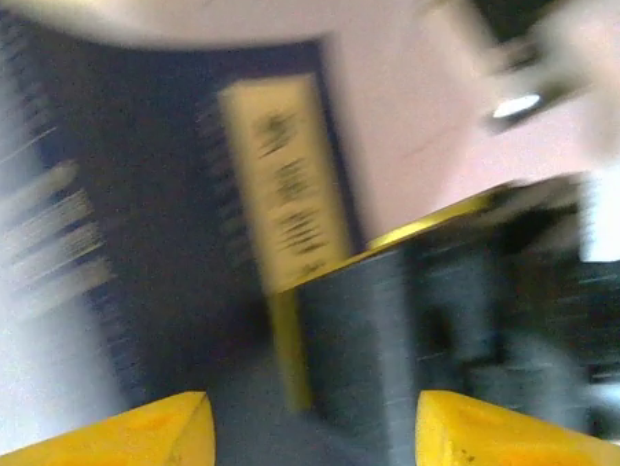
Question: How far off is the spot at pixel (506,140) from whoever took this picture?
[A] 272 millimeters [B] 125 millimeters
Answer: A

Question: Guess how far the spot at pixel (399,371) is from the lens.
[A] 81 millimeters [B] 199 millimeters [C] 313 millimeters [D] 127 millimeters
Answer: D

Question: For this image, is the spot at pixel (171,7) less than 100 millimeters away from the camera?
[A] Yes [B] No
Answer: B

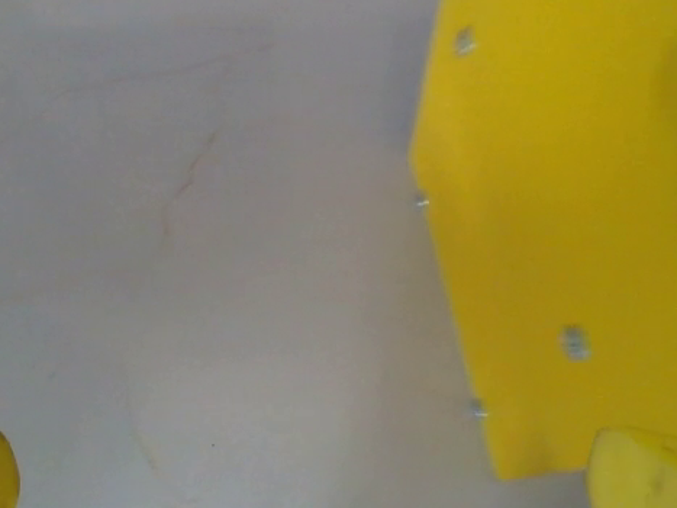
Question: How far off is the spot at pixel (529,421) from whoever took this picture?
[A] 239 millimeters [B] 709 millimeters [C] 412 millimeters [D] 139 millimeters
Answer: A

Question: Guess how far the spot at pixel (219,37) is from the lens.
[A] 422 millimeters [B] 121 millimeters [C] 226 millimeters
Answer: A

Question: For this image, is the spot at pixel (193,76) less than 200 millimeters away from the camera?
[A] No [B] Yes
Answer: A

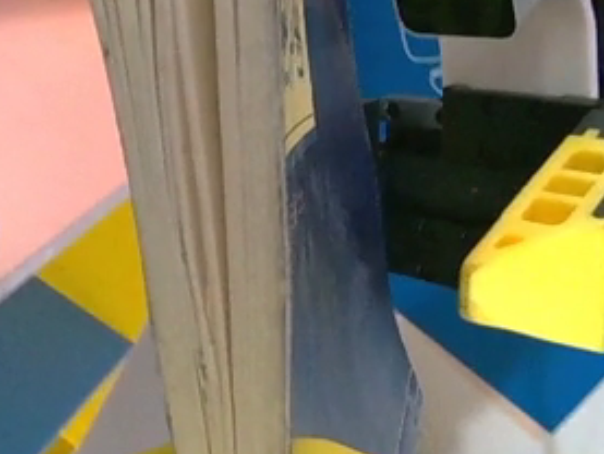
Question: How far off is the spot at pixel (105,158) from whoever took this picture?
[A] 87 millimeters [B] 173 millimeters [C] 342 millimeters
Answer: C

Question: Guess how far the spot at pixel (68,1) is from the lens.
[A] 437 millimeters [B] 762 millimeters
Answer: A

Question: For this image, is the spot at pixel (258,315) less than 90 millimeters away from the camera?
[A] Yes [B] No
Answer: A

